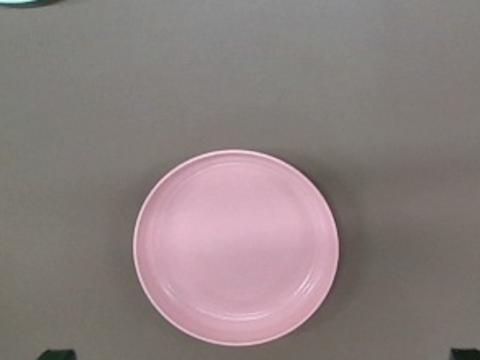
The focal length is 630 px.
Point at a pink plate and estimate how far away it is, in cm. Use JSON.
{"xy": [237, 244], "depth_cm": 62.3}
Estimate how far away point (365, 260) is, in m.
0.631
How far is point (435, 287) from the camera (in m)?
0.635
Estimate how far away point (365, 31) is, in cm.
59.7
